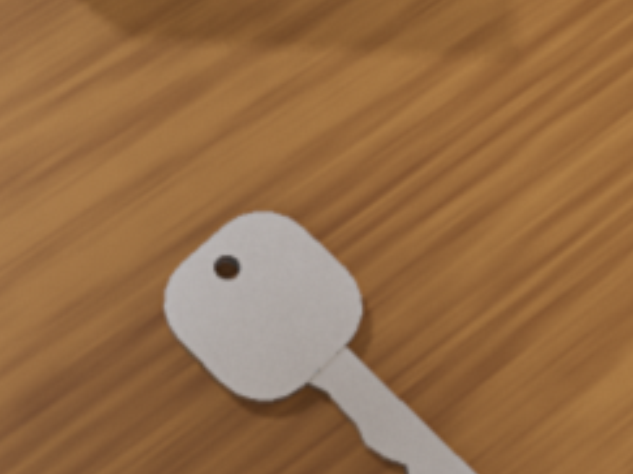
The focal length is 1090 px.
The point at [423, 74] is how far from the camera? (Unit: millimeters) about 180 mm
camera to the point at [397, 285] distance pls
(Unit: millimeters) about 166 mm
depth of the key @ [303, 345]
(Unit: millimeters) about 157 mm
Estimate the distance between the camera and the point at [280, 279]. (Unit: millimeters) about 160 mm
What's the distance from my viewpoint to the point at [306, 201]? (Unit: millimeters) about 169 mm
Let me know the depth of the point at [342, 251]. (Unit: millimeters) about 167 mm
